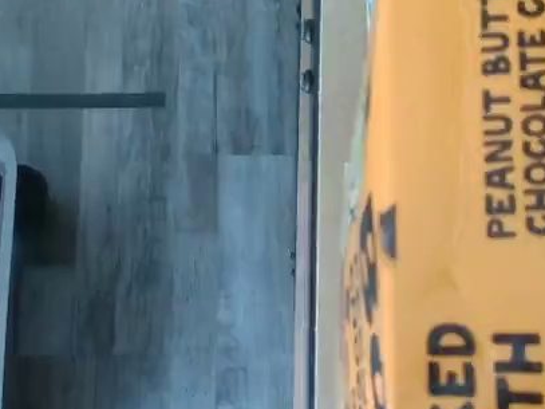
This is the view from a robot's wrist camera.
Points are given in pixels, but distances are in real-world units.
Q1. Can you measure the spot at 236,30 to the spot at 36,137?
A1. About 0.285 m, straight-line.

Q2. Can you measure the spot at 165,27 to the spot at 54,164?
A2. About 0.224 m, straight-line.

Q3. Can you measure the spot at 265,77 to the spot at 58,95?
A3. About 0.263 m, straight-line.

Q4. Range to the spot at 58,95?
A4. 1.038 m.

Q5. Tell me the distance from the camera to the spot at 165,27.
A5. 1.049 m or so.

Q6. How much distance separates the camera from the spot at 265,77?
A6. The depth is 1.034 m.

